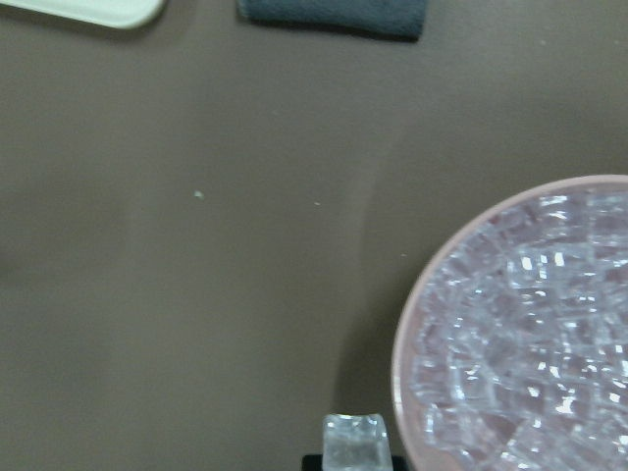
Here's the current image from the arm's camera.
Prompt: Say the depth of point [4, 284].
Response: In camera coordinates, point [4, 284] has a depth of 34.1 centimetres.

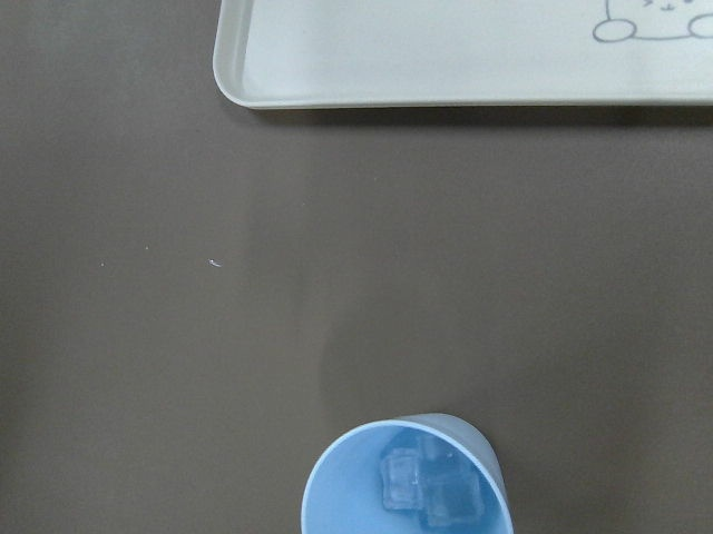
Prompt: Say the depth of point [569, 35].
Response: In camera coordinates, point [569, 35] has a depth of 26.1 centimetres.

